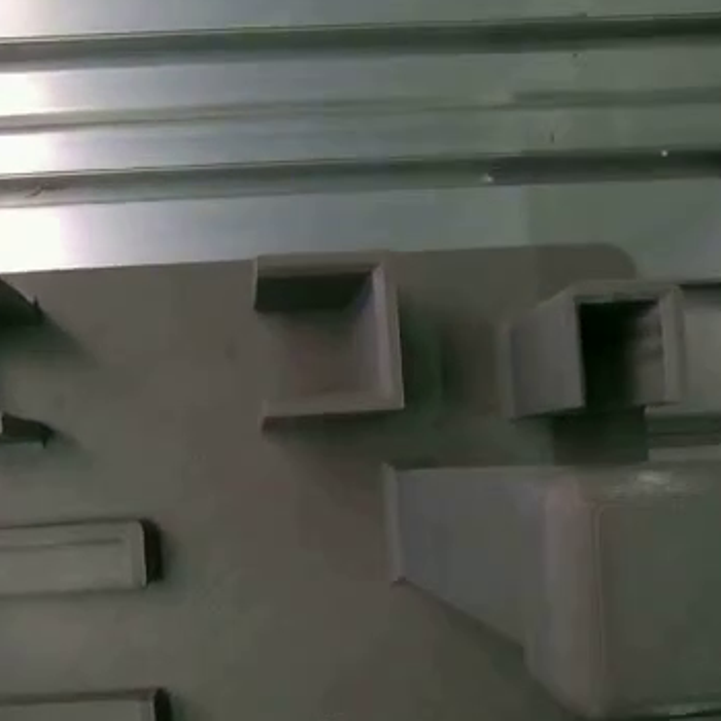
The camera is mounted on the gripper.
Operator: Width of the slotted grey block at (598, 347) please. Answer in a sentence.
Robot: The span of the slotted grey block at (598, 347) from edge to edge is 1.9 inches.
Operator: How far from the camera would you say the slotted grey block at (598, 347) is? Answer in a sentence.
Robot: Seen from the camera, the slotted grey block at (598, 347) lies at a depth of 8.7 inches.
